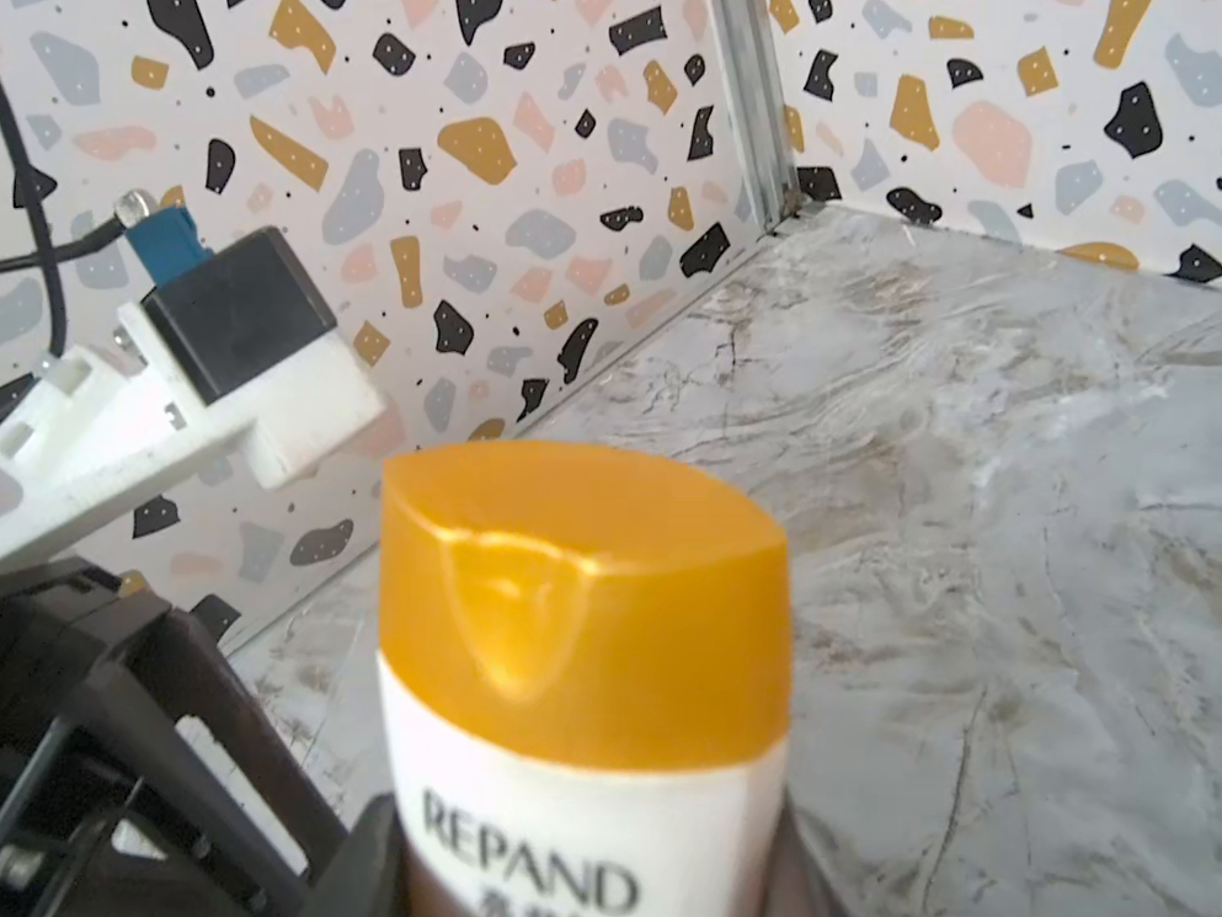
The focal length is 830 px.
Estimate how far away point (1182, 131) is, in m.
0.476
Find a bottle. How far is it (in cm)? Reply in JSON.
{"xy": [583, 780], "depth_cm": 6.5}
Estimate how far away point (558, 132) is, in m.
0.634
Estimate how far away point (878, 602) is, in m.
0.392
